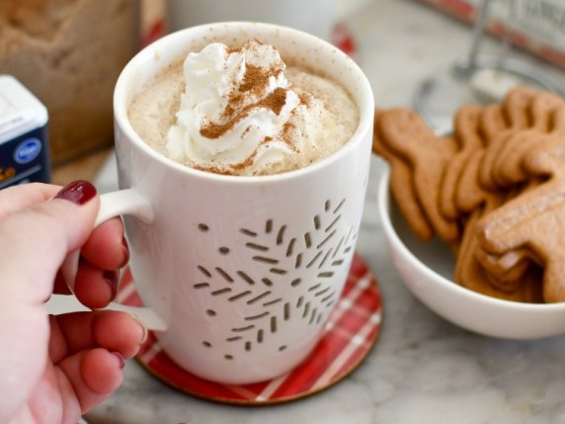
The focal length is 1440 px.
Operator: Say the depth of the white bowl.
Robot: 54.3 centimetres
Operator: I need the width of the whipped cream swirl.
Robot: 5.0 centimetres
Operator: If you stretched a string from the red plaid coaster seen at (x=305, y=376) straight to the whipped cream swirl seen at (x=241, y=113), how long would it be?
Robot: 11.7 centimetres
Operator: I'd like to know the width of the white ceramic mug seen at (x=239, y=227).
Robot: 9.2 centimetres
